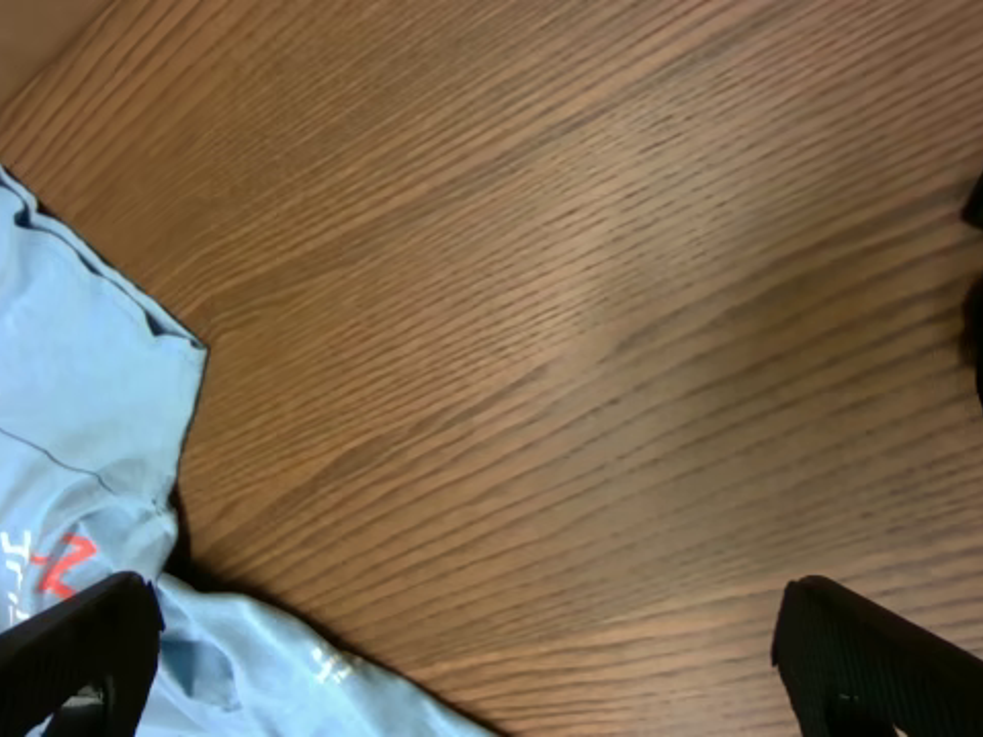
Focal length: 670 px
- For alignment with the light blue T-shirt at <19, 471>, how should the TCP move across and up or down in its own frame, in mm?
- Go 290 millimetres left and 167 millimetres down.
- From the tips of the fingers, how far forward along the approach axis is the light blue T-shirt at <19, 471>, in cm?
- The light blue T-shirt at <19, 471>: 28.3 centimetres.
